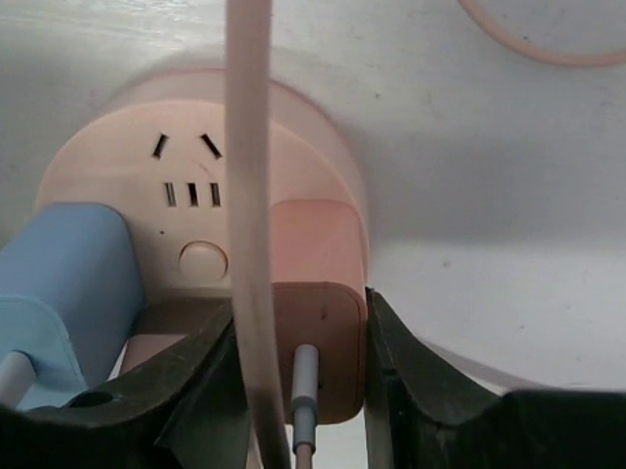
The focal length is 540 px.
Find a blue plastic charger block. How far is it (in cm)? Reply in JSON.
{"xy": [52, 293], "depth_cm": 12.0}
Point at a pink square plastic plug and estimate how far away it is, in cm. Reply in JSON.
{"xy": [321, 301], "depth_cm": 11.9}
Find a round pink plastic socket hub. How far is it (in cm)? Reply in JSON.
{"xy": [202, 163], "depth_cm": 14.3}
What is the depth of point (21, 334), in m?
0.12
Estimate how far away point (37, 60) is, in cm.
16.0
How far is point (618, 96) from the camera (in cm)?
16.7
